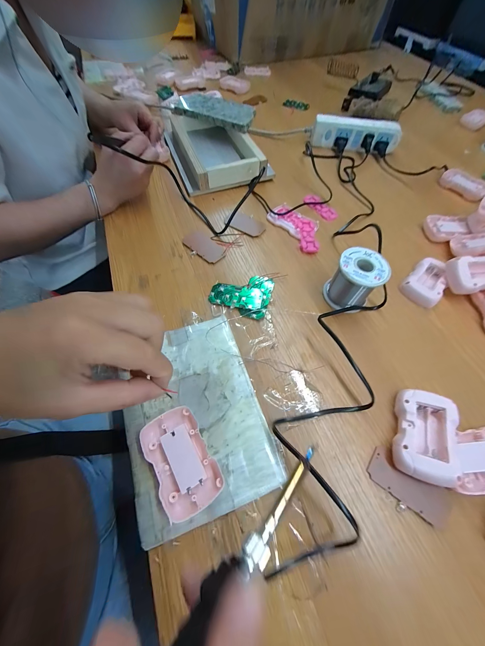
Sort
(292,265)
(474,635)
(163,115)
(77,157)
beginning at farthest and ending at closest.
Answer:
(163,115) > (77,157) > (292,265) > (474,635)

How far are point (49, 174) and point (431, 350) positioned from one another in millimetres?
652

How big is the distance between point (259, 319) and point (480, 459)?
0.895 ft

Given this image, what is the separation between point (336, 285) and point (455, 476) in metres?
0.231

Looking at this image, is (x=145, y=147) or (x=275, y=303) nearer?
(x=275, y=303)

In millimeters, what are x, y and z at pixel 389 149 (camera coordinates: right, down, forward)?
(339, -401, 540)

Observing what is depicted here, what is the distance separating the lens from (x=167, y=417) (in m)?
0.247

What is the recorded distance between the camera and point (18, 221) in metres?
0.360

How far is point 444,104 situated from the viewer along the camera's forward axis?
0.692 metres

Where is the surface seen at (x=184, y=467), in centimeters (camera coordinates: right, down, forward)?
(-5.4, 13.5, 21.9)

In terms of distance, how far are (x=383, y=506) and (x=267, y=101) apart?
3.219 feet

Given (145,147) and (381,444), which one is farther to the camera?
(145,147)

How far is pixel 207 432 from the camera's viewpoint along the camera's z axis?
0.807ft

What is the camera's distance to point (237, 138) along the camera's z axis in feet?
1.697

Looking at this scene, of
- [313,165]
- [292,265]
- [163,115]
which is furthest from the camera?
[163,115]

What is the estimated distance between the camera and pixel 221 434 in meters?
0.245

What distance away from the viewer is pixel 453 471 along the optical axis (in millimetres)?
211

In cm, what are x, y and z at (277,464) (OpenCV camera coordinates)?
(3.5, 14.2, 23.5)

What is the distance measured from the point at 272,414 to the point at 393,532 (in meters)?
0.148

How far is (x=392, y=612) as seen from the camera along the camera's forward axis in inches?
7.63

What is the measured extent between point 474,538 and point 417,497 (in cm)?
5.4

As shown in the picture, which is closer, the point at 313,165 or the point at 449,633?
the point at 449,633

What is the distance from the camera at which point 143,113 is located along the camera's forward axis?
466 mm
